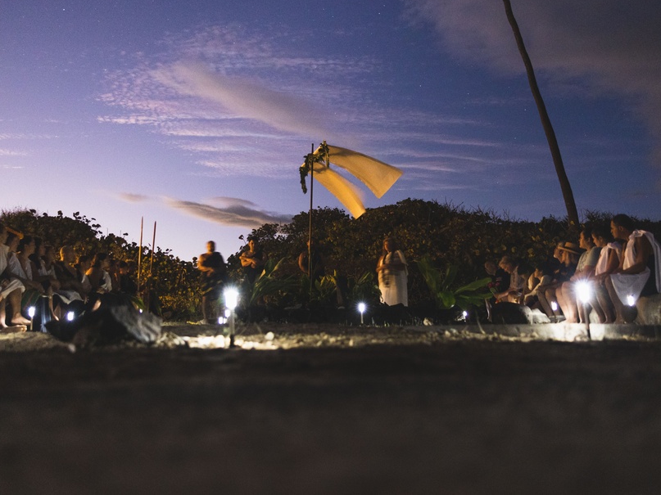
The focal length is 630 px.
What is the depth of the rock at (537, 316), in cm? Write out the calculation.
Edges: (523, 309), (550, 322)
True size ≈ 47.3 cm
Size in pixels = √((550 - 523)² + (322 - 309)²) = 30 px
Distance from the camera = focal length · true size / size in pixels = 630 · 47.3 / 30 = 993.3 cm
